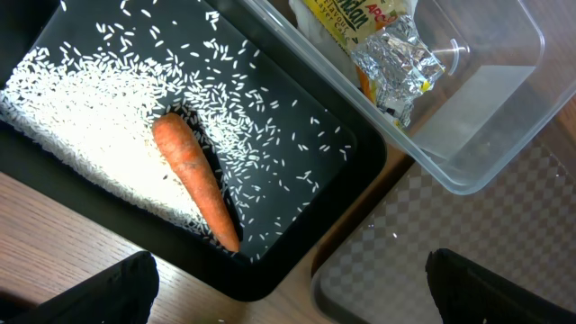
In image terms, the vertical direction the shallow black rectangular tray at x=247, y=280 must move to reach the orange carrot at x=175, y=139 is up.
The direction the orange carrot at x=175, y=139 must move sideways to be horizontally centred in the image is right.
